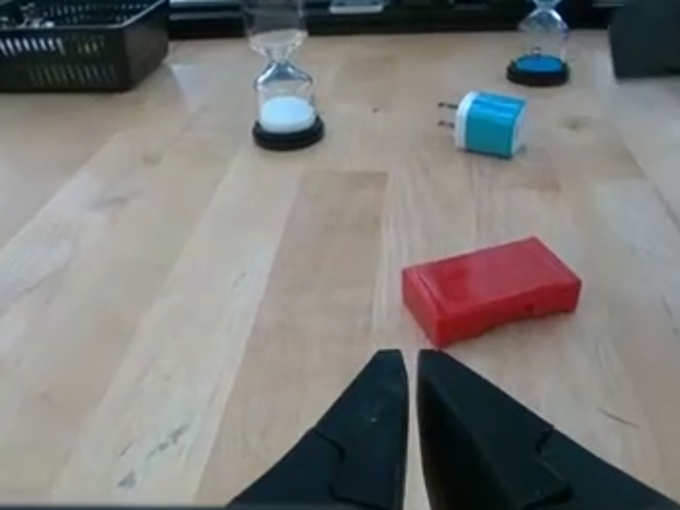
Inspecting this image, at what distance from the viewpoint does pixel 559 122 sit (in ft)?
1.323

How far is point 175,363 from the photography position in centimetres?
24.0

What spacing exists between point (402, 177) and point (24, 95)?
339mm

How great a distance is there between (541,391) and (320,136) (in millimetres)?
235

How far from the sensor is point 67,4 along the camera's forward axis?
1.869 ft

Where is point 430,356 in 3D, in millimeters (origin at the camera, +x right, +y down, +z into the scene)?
(15, 16, 103)

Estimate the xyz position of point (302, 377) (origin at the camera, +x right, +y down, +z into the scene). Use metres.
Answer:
(-0.013, 0.044, 0.230)

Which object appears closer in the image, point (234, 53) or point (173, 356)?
point (173, 356)

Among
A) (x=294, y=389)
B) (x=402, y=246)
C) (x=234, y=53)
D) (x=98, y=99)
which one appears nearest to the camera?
(x=294, y=389)

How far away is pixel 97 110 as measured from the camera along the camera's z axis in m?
0.471

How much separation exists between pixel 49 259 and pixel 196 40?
14.48 inches

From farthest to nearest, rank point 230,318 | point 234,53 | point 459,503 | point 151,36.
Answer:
1. point 234,53
2. point 151,36
3. point 230,318
4. point 459,503

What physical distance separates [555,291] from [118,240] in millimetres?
208

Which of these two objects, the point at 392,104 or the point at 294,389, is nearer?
the point at 294,389

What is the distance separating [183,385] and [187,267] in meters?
0.077

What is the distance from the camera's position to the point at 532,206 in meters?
0.320

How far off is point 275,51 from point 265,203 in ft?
0.327

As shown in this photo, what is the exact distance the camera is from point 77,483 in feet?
0.647

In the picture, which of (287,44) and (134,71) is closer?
(287,44)

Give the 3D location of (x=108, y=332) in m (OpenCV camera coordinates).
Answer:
(-0.094, 0.032, 0.258)

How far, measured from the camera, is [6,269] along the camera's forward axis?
0.301 meters

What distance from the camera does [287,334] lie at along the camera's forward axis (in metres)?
0.250

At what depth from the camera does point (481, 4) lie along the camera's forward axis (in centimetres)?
58.6
